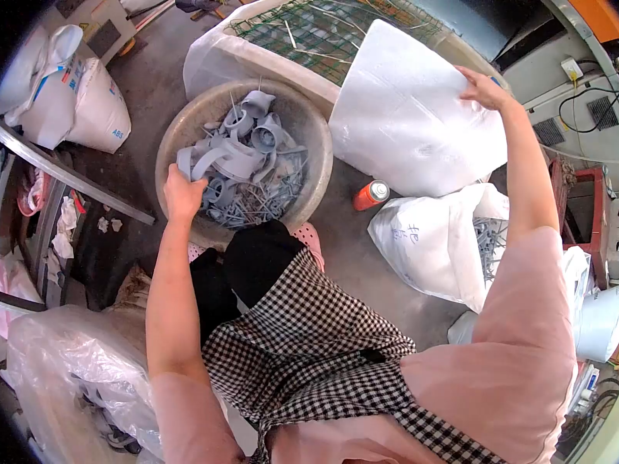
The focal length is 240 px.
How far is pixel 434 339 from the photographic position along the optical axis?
864 millimetres

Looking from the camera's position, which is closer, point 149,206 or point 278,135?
point 278,135

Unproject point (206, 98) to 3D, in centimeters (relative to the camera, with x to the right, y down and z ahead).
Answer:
(-35.5, -44.6, 65.7)

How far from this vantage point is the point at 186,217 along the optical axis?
13.24 inches

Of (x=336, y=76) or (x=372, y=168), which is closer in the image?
(x=336, y=76)

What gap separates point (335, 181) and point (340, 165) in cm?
6.3

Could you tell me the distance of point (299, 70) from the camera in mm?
579

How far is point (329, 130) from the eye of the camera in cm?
67.0

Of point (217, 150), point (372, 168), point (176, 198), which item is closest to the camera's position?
point (176, 198)

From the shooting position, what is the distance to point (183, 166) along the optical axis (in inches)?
14.64

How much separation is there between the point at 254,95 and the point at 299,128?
200mm

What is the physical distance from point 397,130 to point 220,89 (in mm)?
587

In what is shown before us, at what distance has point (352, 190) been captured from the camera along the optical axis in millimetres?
843

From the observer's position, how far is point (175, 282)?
0.28 m

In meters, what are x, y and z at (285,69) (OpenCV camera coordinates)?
(-0.081, -0.478, 0.581)

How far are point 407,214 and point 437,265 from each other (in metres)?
0.19

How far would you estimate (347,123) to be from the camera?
2.068 ft

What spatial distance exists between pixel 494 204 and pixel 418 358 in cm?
40.4

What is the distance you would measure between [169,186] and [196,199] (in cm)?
5.6

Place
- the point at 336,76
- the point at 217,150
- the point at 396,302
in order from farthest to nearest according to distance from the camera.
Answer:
the point at 396,302 → the point at 336,76 → the point at 217,150

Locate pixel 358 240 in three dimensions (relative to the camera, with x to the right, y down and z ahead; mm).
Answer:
(178, 31, 849)

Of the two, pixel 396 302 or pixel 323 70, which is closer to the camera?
pixel 323 70

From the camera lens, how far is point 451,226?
1.307ft
